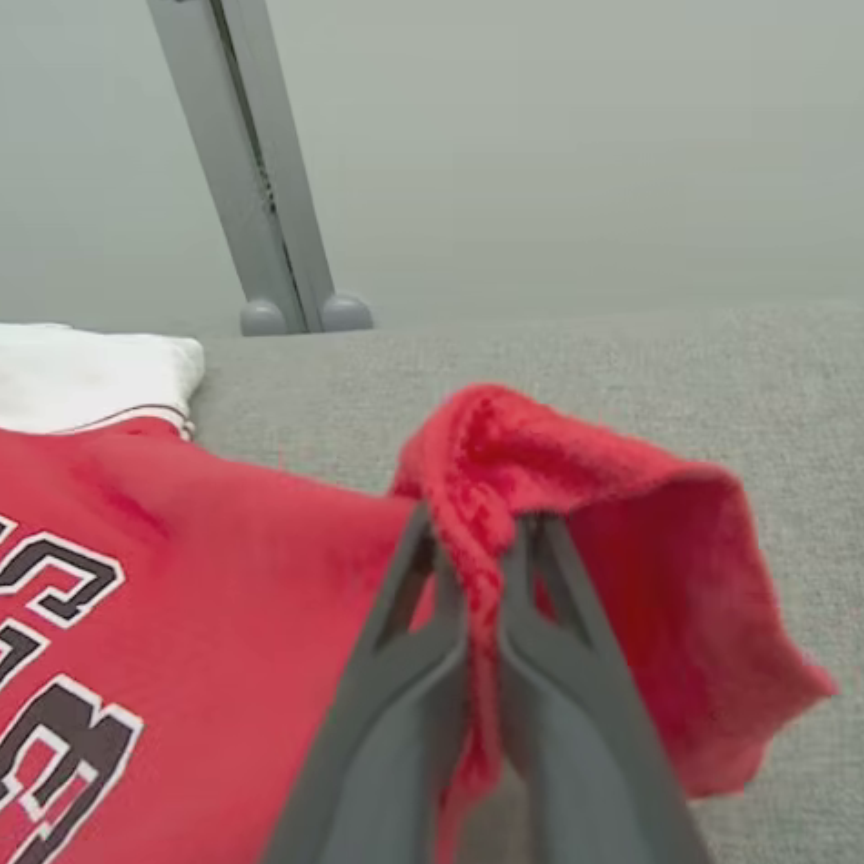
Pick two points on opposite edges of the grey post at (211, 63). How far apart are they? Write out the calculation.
Physical size ≈ 7.8 cm
Opposite edges: (172, 76), (275, 44)
Apparent size = √((275 − 172)² + (76 − 44)²) = 108 px
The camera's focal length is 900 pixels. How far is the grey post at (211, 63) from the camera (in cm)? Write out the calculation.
Depth = focal length × physical size / apparent size = 900 × 7.8 / 108 = 65.0 cm
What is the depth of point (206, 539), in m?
0.27
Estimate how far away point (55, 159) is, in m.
0.68
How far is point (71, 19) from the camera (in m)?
0.61
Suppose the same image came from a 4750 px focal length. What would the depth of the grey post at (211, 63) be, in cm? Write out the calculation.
Depth = focal length × physical size / apparent size = 4750 × 7.8 / 108 = 343.1 cm
